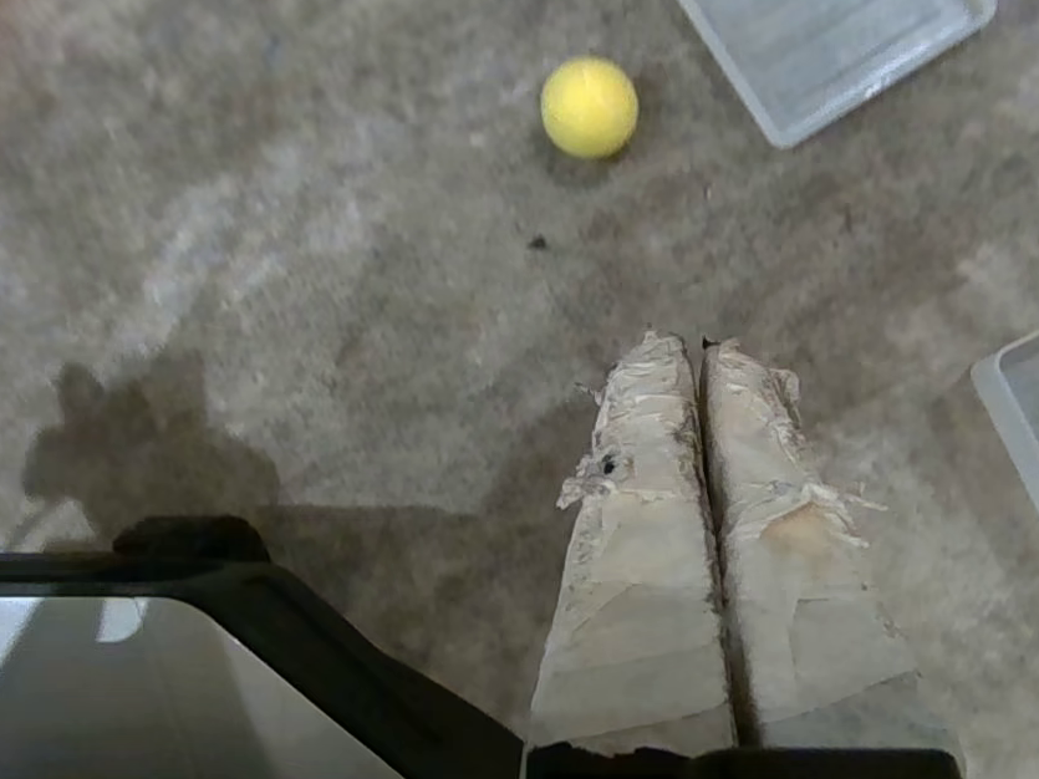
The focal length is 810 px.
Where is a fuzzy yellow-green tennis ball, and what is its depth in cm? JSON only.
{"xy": [586, 98], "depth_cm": 52.7}
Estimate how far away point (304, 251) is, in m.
0.598
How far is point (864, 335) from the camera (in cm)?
57.2
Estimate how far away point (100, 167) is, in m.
0.607
